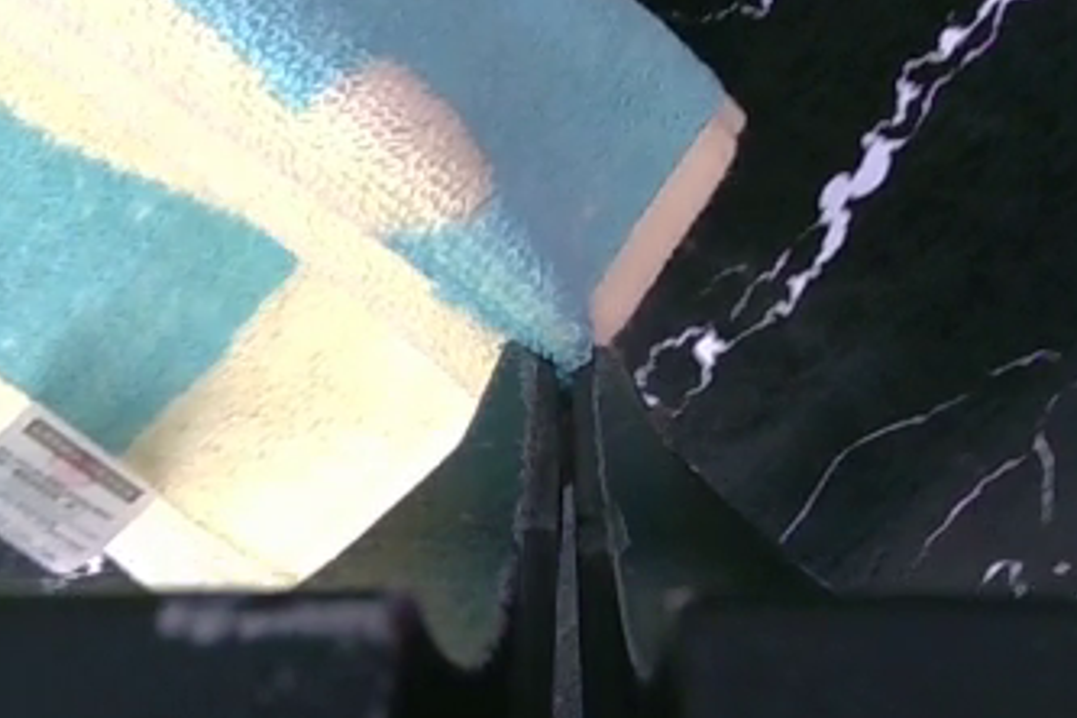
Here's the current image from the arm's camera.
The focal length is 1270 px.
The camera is 234 millimetres above the table.
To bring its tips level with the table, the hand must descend 90 millimetres.
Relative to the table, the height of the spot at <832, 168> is 0 millimetres.
